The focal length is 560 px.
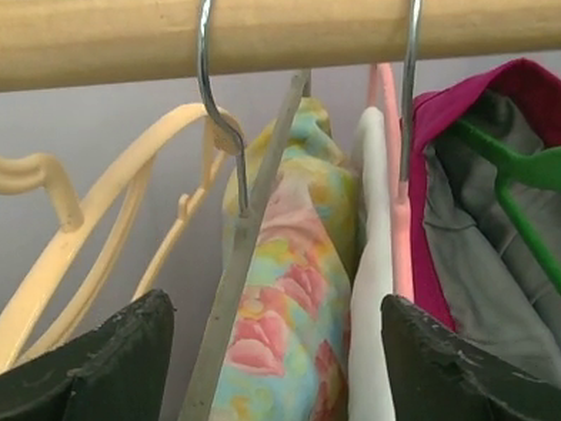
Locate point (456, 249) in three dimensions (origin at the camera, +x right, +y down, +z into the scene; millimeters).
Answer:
(94, 21, 295)

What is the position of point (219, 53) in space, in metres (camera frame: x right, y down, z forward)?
(-0.015, -0.039, 0.141)

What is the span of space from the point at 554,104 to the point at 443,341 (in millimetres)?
219

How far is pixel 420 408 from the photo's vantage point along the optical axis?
106mm

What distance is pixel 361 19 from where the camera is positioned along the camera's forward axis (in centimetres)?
14.0

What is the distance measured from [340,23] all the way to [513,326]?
0.648 ft

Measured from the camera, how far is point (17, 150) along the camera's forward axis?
368mm

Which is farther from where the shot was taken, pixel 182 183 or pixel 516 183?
pixel 182 183

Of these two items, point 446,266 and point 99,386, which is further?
point 446,266

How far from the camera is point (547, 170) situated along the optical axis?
24.2 cm

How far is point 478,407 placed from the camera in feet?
0.247

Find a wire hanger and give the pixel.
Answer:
[204, 47]

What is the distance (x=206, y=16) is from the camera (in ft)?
0.445

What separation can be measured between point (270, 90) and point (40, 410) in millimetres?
437

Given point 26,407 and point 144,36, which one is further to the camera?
point 144,36

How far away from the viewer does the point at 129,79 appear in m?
0.146

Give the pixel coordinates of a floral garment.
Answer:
(284, 344)

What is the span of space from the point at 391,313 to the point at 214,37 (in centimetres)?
8.1

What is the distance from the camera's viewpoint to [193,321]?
58.0cm

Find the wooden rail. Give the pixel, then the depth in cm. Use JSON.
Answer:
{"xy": [284, 9], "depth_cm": 13.8}
